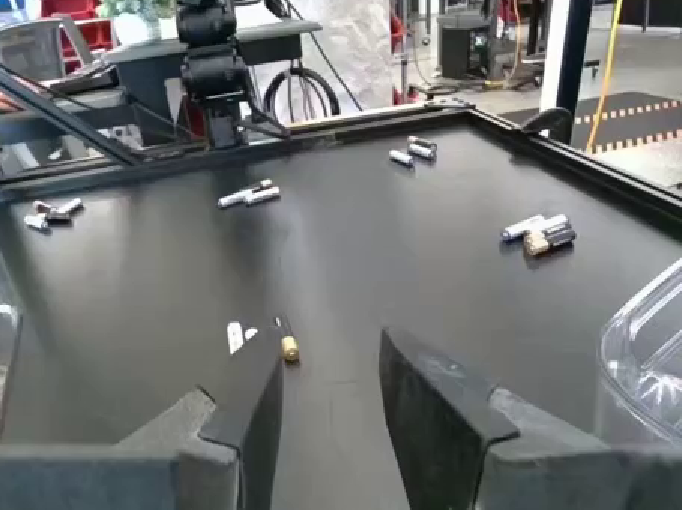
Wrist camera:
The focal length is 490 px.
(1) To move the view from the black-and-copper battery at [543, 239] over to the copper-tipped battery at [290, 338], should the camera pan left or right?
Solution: Left
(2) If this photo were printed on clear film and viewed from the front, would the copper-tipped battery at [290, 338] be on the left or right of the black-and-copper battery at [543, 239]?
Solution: Left
